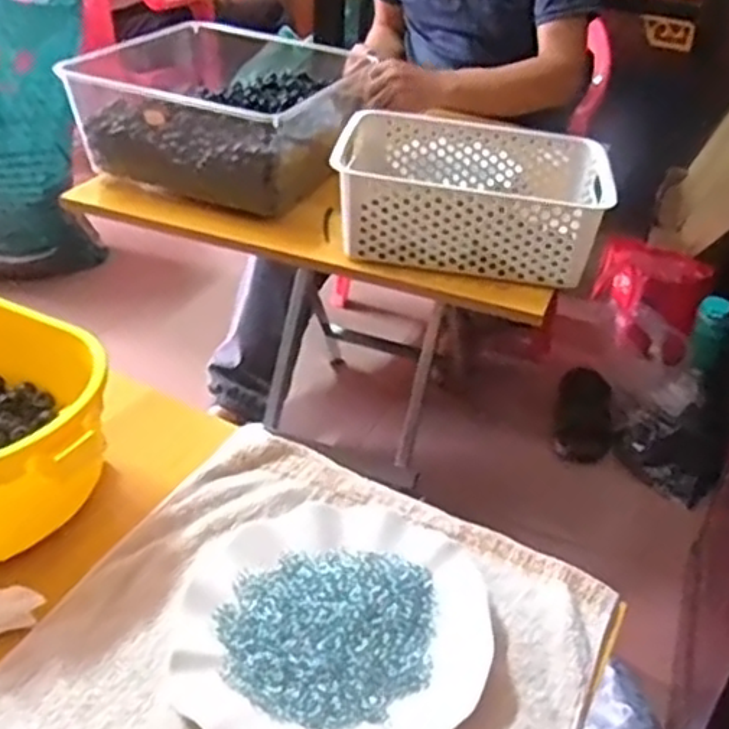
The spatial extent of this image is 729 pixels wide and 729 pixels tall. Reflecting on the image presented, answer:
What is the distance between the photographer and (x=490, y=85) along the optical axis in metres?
1.324

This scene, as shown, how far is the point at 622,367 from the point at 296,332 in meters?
0.592

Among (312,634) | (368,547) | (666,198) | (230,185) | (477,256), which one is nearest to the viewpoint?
(312,634)

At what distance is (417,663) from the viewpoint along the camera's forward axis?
490 mm

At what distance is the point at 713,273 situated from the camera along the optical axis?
60.40 inches

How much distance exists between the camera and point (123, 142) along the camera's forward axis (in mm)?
982

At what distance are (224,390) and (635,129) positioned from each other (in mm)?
1167

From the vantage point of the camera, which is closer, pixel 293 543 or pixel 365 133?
pixel 293 543

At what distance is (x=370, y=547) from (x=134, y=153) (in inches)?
25.24

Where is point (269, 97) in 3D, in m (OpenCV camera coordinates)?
(-0.131, -0.371, 1.114)

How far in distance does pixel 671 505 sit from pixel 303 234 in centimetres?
82.8

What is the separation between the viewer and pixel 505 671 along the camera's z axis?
0.494 meters

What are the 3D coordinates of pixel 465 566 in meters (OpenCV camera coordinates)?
(0.067, 0.132, 0.534)

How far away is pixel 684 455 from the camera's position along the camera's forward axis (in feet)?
4.386

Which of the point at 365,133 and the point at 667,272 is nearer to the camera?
the point at 365,133

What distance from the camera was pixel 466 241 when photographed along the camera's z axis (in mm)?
867

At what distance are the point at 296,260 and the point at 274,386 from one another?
442 millimetres

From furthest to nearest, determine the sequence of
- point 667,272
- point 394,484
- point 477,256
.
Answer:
point 667,272 → point 394,484 → point 477,256

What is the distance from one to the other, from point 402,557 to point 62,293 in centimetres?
148.6

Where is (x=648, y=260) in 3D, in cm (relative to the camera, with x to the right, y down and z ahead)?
(58.4, -21.3, 159.6)

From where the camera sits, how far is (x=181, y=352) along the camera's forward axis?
196.5 cm

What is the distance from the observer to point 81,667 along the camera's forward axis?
49.6cm

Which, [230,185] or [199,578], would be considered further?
[230,185]
